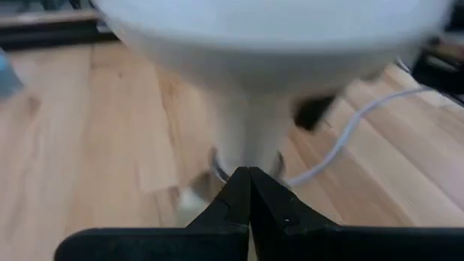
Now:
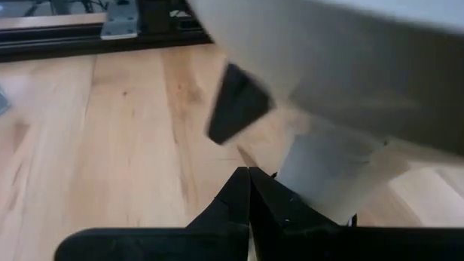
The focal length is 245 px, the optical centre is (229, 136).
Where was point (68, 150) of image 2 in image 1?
[75, 117]
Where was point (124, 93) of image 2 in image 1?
[120, 75]
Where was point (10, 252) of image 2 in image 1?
[37, 185]
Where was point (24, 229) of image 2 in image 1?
[46, 171]
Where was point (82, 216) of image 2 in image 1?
[90, 162]
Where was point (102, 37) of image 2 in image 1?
[98, 30]
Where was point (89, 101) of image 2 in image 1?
[90, 81]
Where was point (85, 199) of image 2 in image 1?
[92, 151]
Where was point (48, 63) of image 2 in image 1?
[51, 51]
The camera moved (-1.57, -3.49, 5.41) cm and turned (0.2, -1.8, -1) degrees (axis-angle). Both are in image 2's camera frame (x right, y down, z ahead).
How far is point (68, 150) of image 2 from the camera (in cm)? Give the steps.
Match in image 1: (75, 117)
Lens distortion: small
Without the rotation = (75, 117) rotated by (-0.2, 1.8, 1) degrees = (86, 116)
Shift in y = 116 - 150 = -34 px
Pixels from centre = 116 - 136 = -20 px
Depth = (focal length * move down - pixels from centre * move ahead) / shift = (245 * (-3.49) - (-20) * 5.41) / (-34) = (-855.05 - (-108.2)) / (-34) = -746.85 / (-34) = 22.0 cm
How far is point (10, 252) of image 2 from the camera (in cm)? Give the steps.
Match in image 1: (37, 185)
Lens distortion: small
Without the rotation = (37, 185) rotated by (-0.2, 1.8, 1) degrees = (48, 182)
Shift in y = 182 - 252 = -70 px
Pixels from centre = 182 - 136 = 46 px
Depth = (focal length * move down - pixels from centre * move ahead) / shift = (245 * (-3.49) - 46 * 5.41) / (-70) = (-855.05 - 248.86) / (-70) = -1103.91 / (-70) = 15.8 cm
